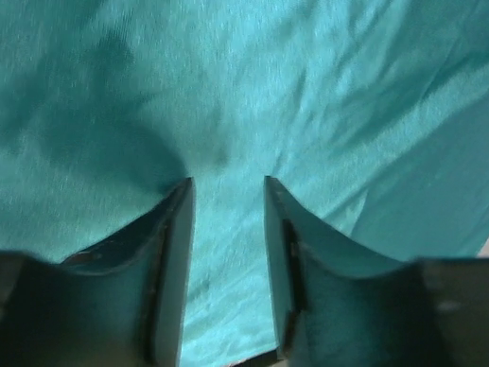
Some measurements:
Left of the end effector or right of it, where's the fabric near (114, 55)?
left
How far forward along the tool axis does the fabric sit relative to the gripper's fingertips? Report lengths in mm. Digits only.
12
